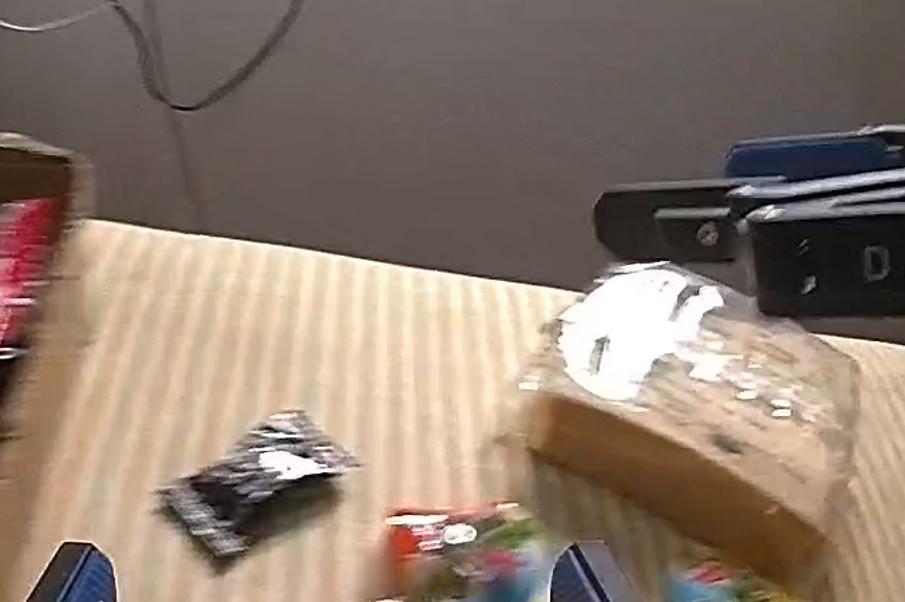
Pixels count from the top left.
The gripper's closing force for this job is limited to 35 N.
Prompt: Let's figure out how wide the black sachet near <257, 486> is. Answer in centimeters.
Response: about 2.7 centimeters

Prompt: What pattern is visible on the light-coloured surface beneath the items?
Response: The surface has a pattern of stripes.

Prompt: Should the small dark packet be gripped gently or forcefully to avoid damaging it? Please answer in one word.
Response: Gently

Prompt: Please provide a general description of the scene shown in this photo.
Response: Several packaged items lie on a light-coloured surface, including a small dark shiny packet, colourful packets near the bottom edge and a brown item in clear plastic wrapping. An open container holding something red is partly visible at the left, and black equipment appears at the upper right. A dark grey area with a cable lies behind the surface.

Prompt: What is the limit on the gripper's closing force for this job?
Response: The gripper's closing force is limited to 35 N.

